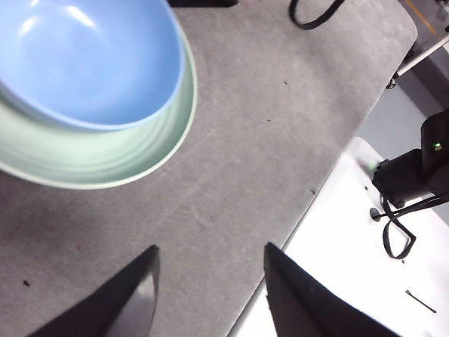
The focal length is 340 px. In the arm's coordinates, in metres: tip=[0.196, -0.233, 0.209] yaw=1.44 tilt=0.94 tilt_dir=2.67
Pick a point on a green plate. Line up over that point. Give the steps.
Green plate: pixel (40, 153)
Where the gripper would land: (116, 314)
Error right in the image ≈ -0.079 m
Error up in the image ≈ 0.101 m
Image right, in the arm's axes = (cos(yaw), sin(yaw)) = (cos(1.44), sin(1.44)) = (0.130, 0.991)
Image up, in the arm's axes = (-sin(yaw), cos(yaw)) = (-0.991, 0.130)
Move = error right × image right + error up × image up = -0.079 × (0.130, 0.991) + 0.101 × (-0.991, 0.130) = (-0.110, -0.065) m
Target = tip + move = (0.196, -0.233) + (-0.110, -0.065) = (0.086, -0.298) m
Distance to move = √((-0.110)² + (-0.065)²) = 0.128 m
Already lined up (within 0.02 m)? 0.128 ≥ 0.02, so no
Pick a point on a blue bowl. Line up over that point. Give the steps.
Blue bowl: pixel (82, 58)
Where the gripper would land: (116, 314)
Error right in the image ≈ -0.067 m
Error up in the image ≈ 0.193 m
Image right, in the arm's axes = (cos(yaw), sin(yaw)) = (cos(1.44), sin(1.44)) = (0.130, 0.991)
Image up, in the arm's axes = (-sin(yaw), cos(yaw)) = (-0.991, 0.130)
Move = error right × image right + error up × image up = -0.067 × (0.130, 0.991) + 0.193 × (-0.991, 0.130) = (-0.200, -0.041) m
Target = tip + move = (0.196, -0.233) + (-0.200, -0.041) = (-0.004, -0.274) m
Distance to move = √((-0.200)² + (-0.041)²) = 0.204 m
Already lined up (within 0.02 m)? 0.204 ≥ 0.02, so no
